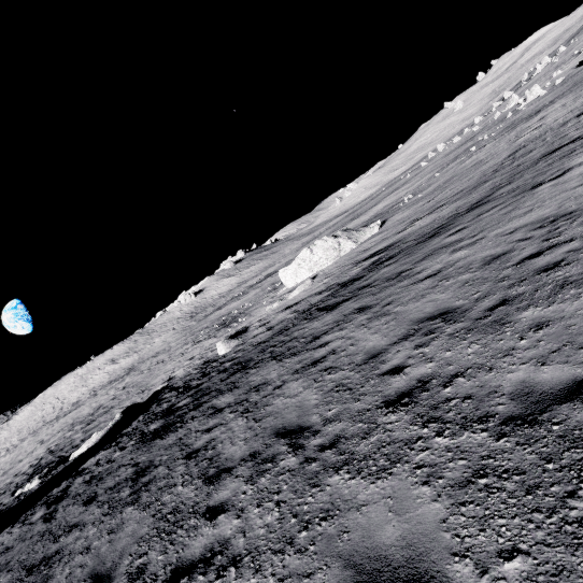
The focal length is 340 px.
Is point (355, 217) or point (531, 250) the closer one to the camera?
point (531, 250)

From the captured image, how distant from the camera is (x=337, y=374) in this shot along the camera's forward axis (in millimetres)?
8099

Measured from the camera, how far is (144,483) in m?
8.81

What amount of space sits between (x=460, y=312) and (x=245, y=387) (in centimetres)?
712

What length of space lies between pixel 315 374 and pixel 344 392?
1.83 metres

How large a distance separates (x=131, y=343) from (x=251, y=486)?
81.6m

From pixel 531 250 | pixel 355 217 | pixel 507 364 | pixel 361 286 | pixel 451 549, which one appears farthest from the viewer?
pixel 355 217

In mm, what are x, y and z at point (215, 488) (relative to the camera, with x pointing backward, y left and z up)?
(-6477, 1449, -3789)

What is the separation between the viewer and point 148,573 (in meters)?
5.24

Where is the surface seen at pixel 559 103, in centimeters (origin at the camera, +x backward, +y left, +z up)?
(-2561, -1976, 1375)

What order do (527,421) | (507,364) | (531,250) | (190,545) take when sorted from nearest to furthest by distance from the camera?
1. (527,421)
2. (507,364)
3. (190,545)
4. (531,250)

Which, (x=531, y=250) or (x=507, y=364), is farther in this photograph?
(x=531, y=250)

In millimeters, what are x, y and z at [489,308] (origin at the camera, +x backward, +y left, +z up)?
(-6654, -3865, -339)

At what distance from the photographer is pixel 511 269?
7668 millimetres

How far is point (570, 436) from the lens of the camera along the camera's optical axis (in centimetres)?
337

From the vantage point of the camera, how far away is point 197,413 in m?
11.9

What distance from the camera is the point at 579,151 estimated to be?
1278 centimetres

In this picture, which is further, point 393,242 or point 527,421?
point 393,242

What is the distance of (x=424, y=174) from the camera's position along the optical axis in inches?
1832

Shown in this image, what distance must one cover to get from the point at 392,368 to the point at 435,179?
33.9m

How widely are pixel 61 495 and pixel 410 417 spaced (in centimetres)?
1365

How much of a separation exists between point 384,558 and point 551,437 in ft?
6.91

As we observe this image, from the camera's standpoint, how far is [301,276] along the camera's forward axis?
29.0 metres
